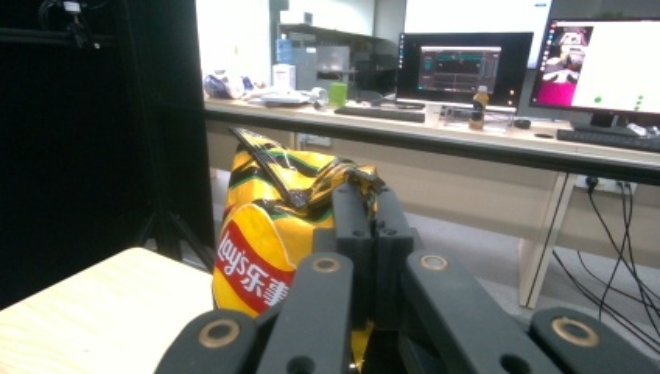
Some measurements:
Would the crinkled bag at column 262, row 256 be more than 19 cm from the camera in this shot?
no

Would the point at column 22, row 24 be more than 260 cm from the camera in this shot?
no

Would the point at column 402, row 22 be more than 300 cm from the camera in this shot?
yes

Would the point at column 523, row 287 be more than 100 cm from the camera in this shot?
yes

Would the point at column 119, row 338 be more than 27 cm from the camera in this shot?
yes

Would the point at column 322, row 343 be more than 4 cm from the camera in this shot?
yes

